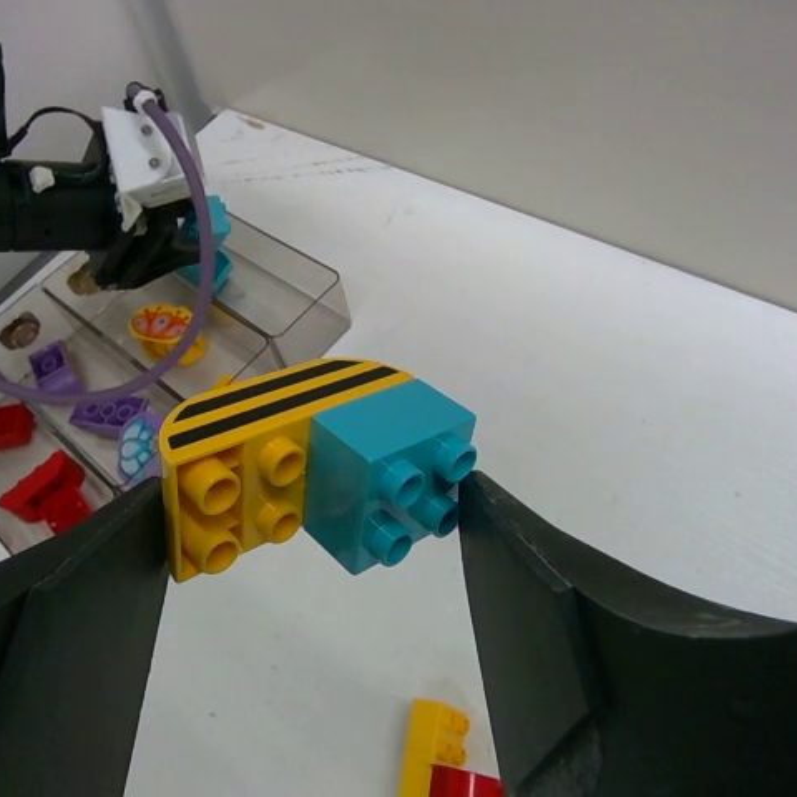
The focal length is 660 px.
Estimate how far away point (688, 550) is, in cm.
41.4
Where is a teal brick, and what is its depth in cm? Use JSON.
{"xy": [391, 455], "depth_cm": 12.7}
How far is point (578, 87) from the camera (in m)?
0.471
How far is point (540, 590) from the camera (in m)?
0.086
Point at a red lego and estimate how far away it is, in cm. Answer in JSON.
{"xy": [2, 427], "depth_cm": 55.3}
